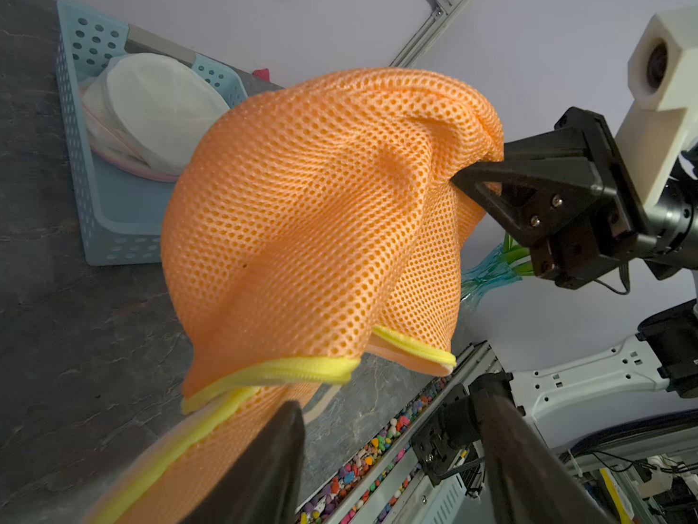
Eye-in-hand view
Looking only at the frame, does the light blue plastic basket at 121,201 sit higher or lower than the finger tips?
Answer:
higher
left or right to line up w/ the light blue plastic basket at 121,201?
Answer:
left
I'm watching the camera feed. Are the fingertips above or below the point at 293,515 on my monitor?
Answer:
above
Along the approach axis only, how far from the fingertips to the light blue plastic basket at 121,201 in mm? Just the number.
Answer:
283
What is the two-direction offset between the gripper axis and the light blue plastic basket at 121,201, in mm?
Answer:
left by 309, then down by 46
